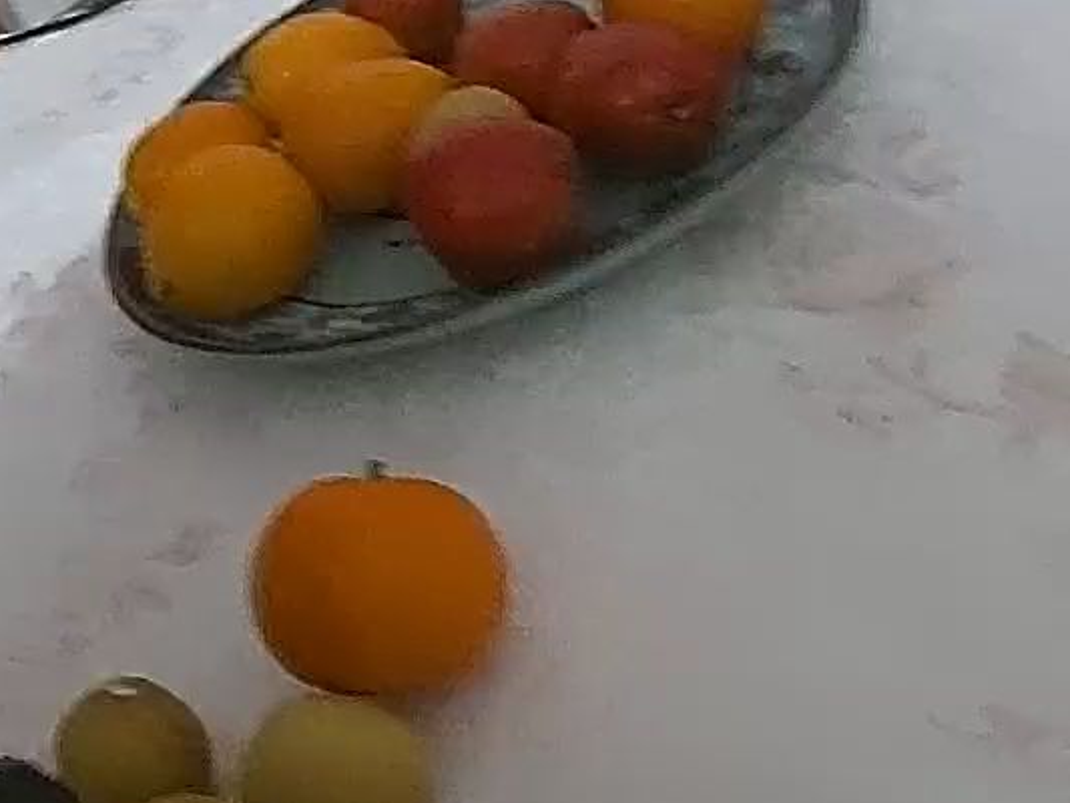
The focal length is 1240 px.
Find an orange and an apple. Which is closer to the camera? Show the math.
Orange: at (382, 581), depth ≈ 15.3 cm
Apple: at (492, 191), depth ≈ 19.4 cm
Depths: 15.3 < 19.4
Answer: orange
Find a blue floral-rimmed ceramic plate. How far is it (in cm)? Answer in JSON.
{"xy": [382, 292], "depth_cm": 23.0}
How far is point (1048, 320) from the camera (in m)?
0.19
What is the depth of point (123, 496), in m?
0.22
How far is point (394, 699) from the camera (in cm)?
17.7
